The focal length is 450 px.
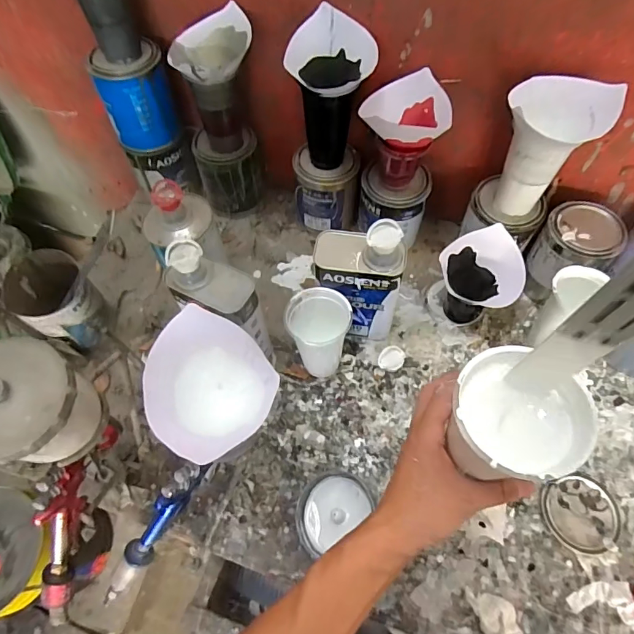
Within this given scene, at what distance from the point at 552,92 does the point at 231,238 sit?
52.8 centimetres

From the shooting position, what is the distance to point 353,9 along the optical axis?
56.3 cm

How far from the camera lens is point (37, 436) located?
1.165 feet

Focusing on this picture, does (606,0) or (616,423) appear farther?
(616,423)

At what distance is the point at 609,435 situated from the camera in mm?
617

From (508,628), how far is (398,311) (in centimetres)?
42.9

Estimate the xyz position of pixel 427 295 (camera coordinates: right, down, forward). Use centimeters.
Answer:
(18.0, -3.5, 73.5)

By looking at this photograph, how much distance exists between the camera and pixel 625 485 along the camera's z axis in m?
0.581

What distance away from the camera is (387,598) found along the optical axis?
53.7cm

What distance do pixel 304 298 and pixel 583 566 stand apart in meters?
0.469

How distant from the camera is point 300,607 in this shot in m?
0.308

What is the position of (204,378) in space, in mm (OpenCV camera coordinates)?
(-109, 60, 436)

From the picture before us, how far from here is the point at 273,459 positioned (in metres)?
0.608

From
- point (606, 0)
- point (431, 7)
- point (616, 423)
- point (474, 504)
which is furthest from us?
point (616, 423)

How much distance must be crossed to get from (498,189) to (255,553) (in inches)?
23.35

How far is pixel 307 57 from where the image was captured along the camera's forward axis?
1.953 ft

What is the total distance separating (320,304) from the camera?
0.651 m

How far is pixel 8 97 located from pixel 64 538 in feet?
2.735

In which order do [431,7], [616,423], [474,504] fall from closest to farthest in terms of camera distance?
[474,504] < [431,7] < [616,423]

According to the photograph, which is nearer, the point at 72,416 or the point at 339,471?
the point at 72,416

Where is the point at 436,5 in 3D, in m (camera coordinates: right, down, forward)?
(0.141, -0.369, 0.531)

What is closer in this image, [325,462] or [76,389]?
[76,389]

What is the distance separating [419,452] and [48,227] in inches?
53.71
